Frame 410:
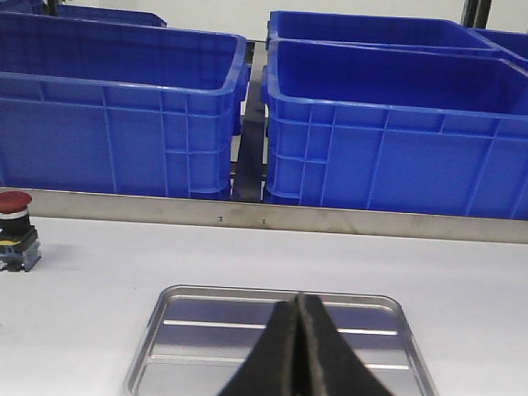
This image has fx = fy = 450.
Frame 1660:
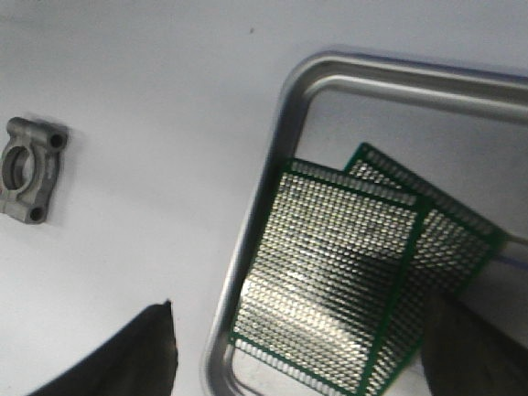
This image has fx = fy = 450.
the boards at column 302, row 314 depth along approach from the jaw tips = 0.054 metres.
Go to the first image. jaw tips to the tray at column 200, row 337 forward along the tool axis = 0.233 metres.
